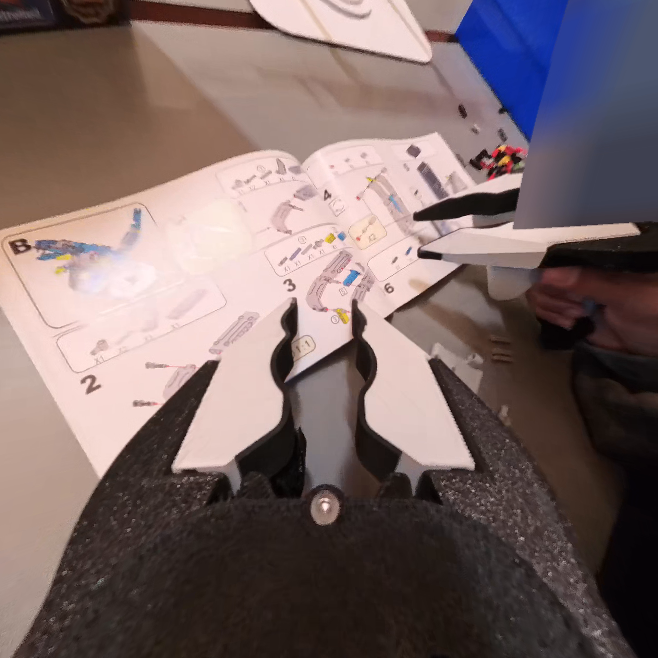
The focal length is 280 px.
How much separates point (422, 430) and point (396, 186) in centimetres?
20.9

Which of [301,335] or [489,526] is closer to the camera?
[489,526]

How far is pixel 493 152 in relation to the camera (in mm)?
328

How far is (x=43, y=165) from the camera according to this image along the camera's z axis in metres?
0.140

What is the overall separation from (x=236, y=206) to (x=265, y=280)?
4.6 cm

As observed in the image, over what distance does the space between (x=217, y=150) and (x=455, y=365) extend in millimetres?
221

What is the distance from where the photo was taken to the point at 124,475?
0.060m

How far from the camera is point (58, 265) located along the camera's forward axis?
128 millimetres

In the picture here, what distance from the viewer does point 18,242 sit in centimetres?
12.5

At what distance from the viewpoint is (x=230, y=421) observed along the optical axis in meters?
0.072

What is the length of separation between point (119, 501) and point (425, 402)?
0.075 m

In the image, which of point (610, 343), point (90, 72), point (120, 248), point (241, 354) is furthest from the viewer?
point (610, 343)

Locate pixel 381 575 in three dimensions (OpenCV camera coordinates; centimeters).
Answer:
(0.8, 3.9, 4.3)

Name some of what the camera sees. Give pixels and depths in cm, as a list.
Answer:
- blue box (505, 67): 35.6 cm
- open instruction booklet (220, 249): 15.0 cm

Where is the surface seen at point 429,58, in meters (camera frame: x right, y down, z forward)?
(0.120, -0.322, 0.329)

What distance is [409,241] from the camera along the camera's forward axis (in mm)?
207

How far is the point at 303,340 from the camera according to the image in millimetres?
151
